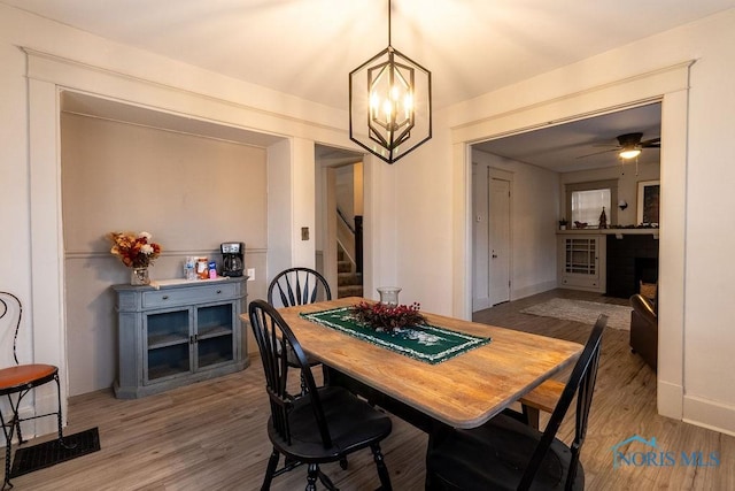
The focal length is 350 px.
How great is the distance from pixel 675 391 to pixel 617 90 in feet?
6.94

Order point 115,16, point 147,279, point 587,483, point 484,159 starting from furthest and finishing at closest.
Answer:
point 484,159 → point 147,279 → point 115,16 → point 587,483

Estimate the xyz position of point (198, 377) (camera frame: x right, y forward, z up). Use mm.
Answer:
(-1426, 2936, -1112)

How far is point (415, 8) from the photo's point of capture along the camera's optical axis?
207 centimetres

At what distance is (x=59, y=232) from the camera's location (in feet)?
7.30

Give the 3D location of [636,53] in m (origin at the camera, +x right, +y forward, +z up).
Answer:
(1.87, 2.43, 1.33)

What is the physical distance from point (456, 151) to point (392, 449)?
9.06 ft

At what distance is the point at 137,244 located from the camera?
2.64 m

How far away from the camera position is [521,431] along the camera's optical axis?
138 centimetres

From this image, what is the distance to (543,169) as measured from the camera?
7.02 metres

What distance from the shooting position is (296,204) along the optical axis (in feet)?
11.3

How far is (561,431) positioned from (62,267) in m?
3.34

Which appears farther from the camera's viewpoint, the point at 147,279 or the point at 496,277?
the point at 496,277

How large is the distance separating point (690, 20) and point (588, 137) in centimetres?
276

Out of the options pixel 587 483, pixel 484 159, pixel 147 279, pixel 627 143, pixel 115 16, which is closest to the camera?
pixel 587 483

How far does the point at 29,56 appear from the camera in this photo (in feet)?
6.95

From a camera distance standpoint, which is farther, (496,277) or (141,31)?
(496,277)

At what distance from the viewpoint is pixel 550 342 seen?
1568 millimetres

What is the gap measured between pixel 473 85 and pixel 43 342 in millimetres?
3746

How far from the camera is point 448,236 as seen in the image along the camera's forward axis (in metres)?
3.65

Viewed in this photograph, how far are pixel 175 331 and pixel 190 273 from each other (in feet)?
1.68

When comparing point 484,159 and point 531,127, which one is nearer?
point 531,127

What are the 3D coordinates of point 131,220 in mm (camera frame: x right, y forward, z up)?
(-1960, 2896, 210)
